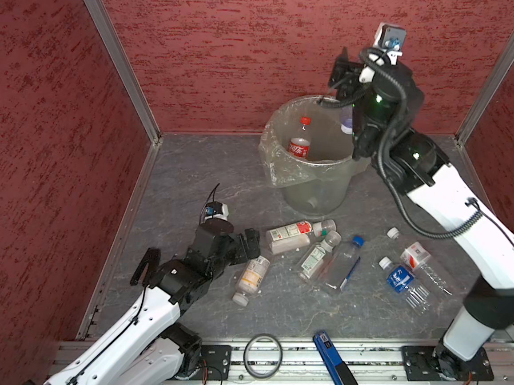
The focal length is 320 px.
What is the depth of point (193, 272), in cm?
57.7
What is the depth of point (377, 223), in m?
1.007
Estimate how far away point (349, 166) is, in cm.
89.5
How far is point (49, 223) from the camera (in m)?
0.744
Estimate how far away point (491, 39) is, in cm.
96.8
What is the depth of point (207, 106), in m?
1.168
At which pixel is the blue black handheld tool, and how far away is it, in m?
(345, 381), 0.717 m
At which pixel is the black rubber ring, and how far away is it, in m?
(259, 335), 0.798 m
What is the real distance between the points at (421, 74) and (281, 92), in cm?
46.9
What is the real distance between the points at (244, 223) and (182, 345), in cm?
41.0
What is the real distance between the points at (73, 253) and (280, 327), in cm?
56.3
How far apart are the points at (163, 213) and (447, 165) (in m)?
0.862
